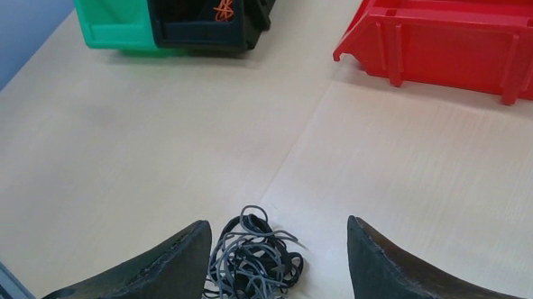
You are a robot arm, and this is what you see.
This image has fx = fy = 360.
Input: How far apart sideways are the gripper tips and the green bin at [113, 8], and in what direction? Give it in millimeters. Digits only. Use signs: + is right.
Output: -220
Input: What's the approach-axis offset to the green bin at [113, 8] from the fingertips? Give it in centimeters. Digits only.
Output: 38.1
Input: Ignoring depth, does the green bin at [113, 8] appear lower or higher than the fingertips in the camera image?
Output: higher
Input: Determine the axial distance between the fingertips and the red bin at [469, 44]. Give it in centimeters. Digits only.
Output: 14.9
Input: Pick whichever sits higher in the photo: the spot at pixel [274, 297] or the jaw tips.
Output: the jaw tips
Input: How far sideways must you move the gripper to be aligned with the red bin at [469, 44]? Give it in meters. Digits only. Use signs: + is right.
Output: 0.130
